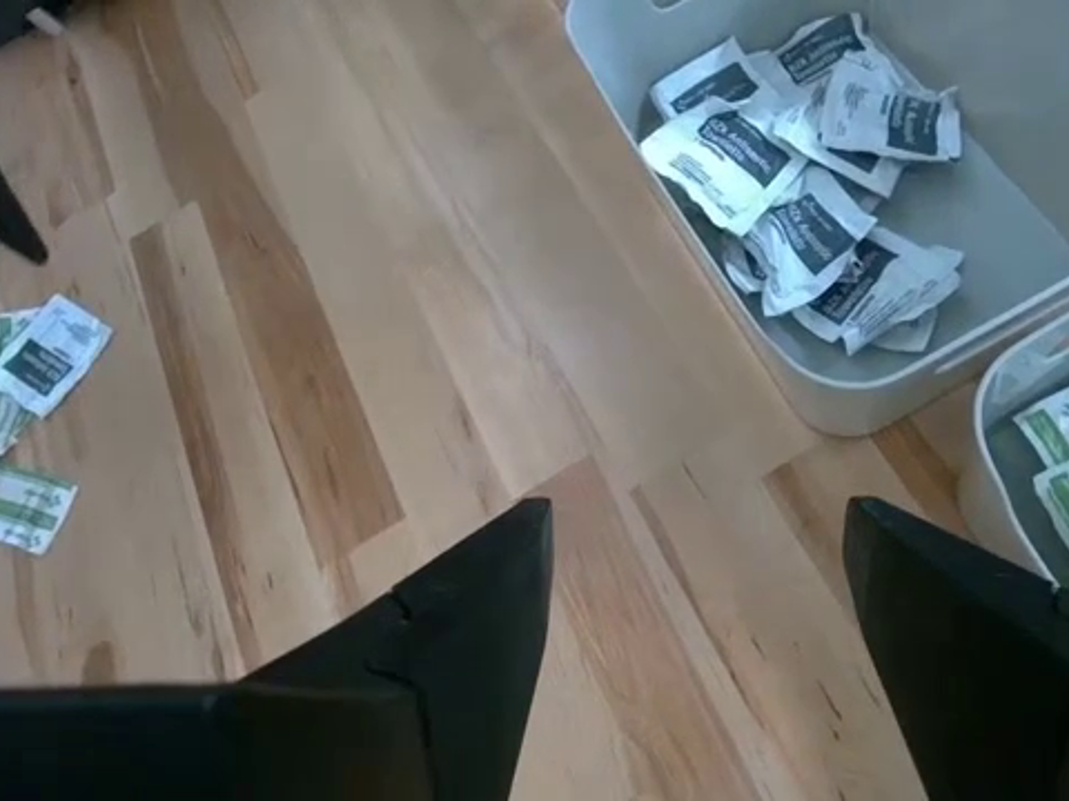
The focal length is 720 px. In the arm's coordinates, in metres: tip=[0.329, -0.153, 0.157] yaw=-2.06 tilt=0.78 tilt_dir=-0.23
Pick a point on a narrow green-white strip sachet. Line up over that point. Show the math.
Narrow green-white strip sachet: pixel (1, 501)
Where the gripper would land: (786, 623)
Error right in the image: about -0.374 m
Error up in the image: about 0.062 m
Image right, in the arm's axes = (cos(yaw), sin(yaw)) = (cos(-2.06), sin(-2.06)) = (-0.470, -0.883)
Image up, in the arm's axes = (-sin(yaw), cos(yaw)) = (0.883, -0.470)
Move = error right * image right + error up * image up = -0.374 * (-0.470, -0.883) + 0.062 * (0.883, -0.470) = (0.231, 0.301) m
New position = tip + move = (0.329, -0.153) + (0.231, 0.301) = (0.560, 0.148) m
Length of the move = sqrt(0.231^2 + 0.301^2) = 0.379 m
Lined up already (within 0.02 m)? 0.379 >= 0.02, so no
